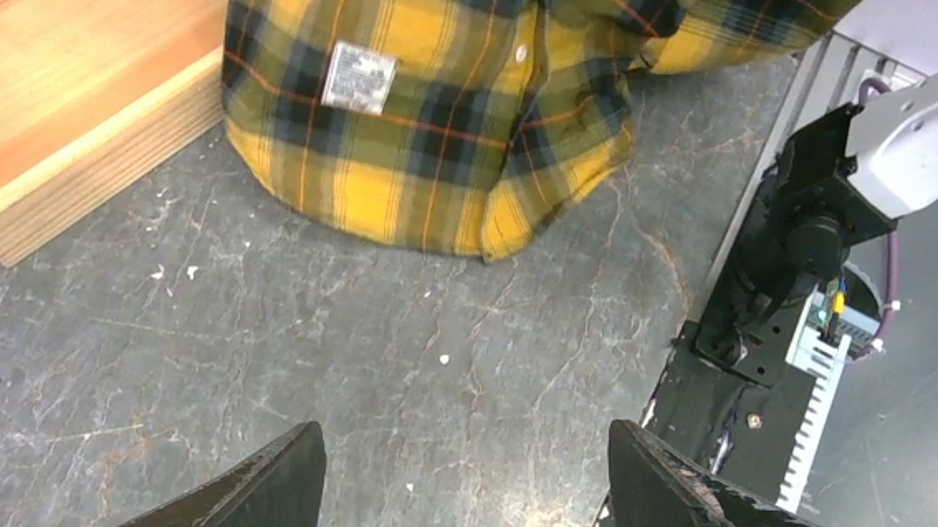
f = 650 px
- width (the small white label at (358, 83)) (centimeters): 4.1
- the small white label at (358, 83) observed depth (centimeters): 44.7
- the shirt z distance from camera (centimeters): 46.2
